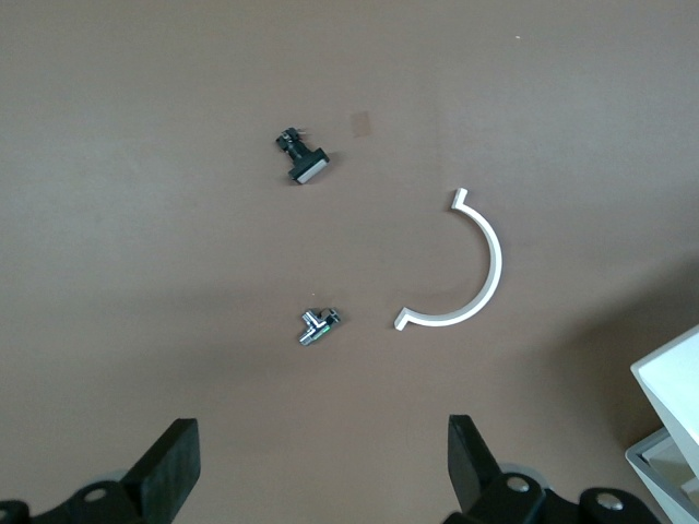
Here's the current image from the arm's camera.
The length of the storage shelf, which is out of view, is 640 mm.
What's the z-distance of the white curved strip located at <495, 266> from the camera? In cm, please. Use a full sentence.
In this image, the depth of the white curved strip located at <495, 266> is roughly 53 cm.
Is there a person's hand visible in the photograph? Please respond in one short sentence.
No, there is no hand visible in the photograph.
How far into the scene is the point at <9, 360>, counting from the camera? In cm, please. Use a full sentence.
The camera sees the point at <9, 360> at a depth of 58 cm.
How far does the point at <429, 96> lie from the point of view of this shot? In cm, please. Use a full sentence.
The depth of the point at <429, 96> is 52 cm.
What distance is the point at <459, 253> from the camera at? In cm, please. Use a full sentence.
In this image, the depth of the point at <459, 253> is roughly 54 cm.
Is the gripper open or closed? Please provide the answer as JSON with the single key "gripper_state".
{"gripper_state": "open"}
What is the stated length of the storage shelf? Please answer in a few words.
640 mm
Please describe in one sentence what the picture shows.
The picture shows a plain greyish-brown surface holding a small black part, a shiny metallic fitting and a white curved piece, with two black gripper fingers at the bottom edge and part of a white object at the lower right.
